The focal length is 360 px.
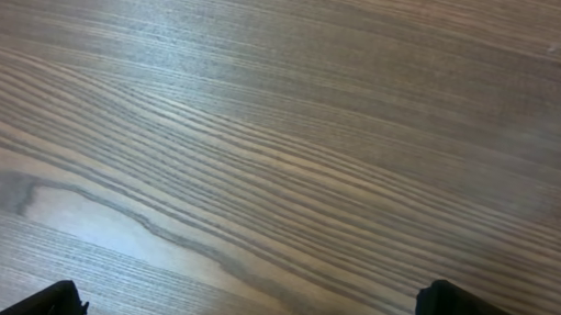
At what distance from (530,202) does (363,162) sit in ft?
0.457

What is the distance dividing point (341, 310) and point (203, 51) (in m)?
0.260

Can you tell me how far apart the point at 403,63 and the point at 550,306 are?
0.780 feet

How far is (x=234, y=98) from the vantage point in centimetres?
31.4

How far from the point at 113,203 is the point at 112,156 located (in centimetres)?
4.4

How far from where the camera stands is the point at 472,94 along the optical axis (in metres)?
0.306

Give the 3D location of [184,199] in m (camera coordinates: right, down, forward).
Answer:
(-0.087, 0.038, 0.317)

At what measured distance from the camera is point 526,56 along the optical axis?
0.999ft

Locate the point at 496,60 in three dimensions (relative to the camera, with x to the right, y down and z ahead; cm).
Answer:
(17.6, -7.8, 30.5)

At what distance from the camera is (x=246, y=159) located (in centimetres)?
31.5

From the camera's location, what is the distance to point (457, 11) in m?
0.306

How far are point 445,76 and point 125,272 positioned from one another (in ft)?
1.088

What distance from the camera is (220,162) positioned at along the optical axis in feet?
1.035

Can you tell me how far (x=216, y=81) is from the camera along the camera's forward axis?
315 millimetres

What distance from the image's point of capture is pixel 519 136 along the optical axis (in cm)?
30.5

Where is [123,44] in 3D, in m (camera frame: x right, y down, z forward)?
(-0.143, -0.103, 0.318)

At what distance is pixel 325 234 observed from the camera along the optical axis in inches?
12.31

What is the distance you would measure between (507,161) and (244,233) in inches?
9.01
